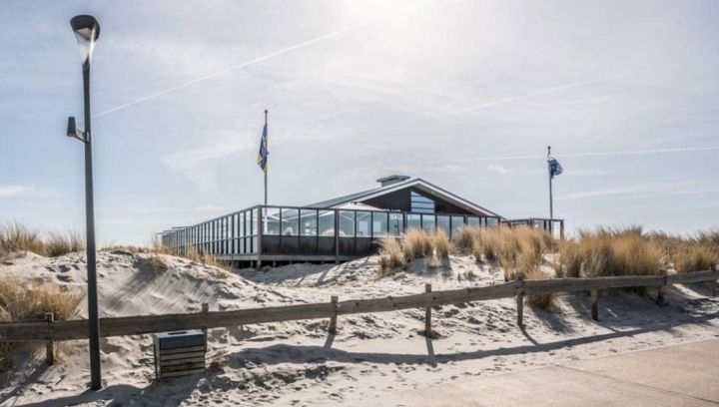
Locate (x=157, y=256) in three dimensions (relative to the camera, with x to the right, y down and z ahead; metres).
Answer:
(-3.90, 1.03, 11.23)

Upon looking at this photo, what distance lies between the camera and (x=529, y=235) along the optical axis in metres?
17.9

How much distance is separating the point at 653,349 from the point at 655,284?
5176mm

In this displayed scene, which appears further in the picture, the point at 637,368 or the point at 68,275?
the point at 68,275

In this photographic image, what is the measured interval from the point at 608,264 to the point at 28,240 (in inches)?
531

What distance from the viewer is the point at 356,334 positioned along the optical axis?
949cm

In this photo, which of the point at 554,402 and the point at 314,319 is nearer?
the point at 554,402

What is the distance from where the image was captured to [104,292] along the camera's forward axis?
378 inches

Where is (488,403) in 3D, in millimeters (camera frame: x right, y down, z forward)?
(1389, 2150, 6250)

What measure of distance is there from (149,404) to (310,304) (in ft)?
9.79

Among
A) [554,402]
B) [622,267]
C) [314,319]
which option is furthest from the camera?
[622,267]

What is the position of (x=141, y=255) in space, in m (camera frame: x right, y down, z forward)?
(-4.23, 1.02, 11.28)

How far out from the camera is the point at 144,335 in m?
8.61

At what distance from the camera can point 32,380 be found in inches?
281

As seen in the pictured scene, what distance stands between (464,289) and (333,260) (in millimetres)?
13491

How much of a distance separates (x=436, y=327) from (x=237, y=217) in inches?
650

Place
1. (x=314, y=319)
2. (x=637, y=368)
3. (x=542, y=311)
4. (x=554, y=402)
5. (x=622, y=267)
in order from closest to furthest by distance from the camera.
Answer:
(x=554, y=402)
(x=637, y=368)
(x=314, y=319)
(x=542, y=311)
(x=622, y=267)

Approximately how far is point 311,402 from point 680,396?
411 centimetres

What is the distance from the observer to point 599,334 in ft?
36.8

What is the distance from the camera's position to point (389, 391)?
7.04m

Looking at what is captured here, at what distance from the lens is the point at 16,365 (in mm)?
7324

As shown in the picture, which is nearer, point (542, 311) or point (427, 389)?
point (427, 389)

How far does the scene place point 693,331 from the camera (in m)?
11.6
